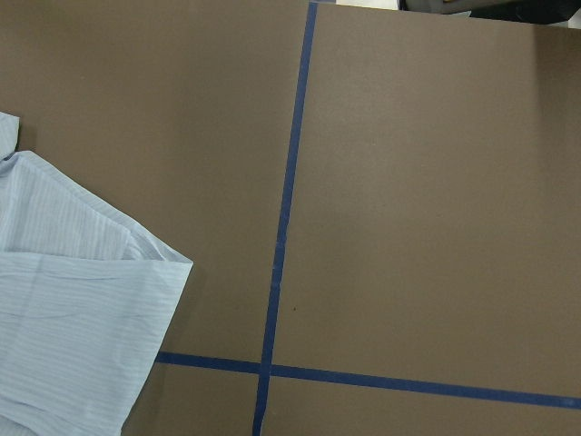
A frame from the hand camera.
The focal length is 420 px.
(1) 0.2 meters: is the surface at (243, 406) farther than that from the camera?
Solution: yes
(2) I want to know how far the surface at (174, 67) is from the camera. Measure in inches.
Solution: It's roughly 18.1 inches from the lens.
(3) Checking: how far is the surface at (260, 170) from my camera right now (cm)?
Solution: I'd estimate 43.3 centimeters.
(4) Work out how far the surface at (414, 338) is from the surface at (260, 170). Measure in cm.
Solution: I get 22.3 centimeters.
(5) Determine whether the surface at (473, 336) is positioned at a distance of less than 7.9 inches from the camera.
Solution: no
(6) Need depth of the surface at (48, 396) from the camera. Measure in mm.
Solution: I'd estimate 374 millimeters.
